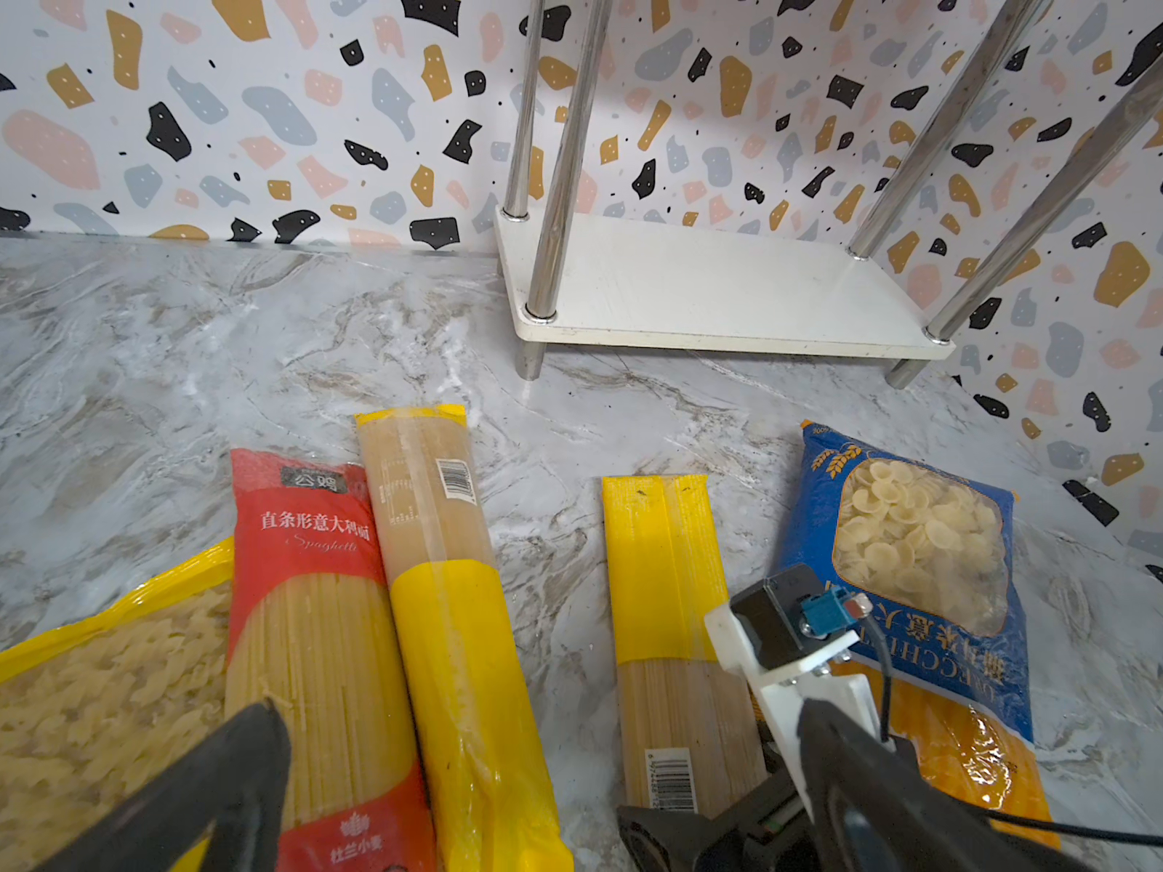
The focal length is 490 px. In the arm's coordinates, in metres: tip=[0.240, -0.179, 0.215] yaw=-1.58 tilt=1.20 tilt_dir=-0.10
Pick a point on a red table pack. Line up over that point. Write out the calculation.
Red table pack: pixel (314, 604)
Where the gripper would land: (470, 845)
Gap right in the image ≈ -0.090 m
Gap up in the image ≈ 0.092 m
Image right, in the arm's axes = (cos(yaw), sin(yaw)) = (cos(-1.58), sin(-1.58)) = (-0.009, -1.000)
Image up, in the arm's axes = (-sin(yaw), cos(yaw)) = (1.000, -0.009)
Move = gap right * image right + gap up * image up = -0.090 * (-0.009, -1.000) + 0.092 * (1.000, -0.009) = (0.093, 0.089) m
Goal = tip + move = (0.240, -0.179) + (0.093, 0.089) = (0.333, -0.090) m
Distance to move = sqrt(0.093^2 + 0.089^2) = 0.129 m
Already lined up (within 0.02 m)? 0.129 >= 0.02, so no
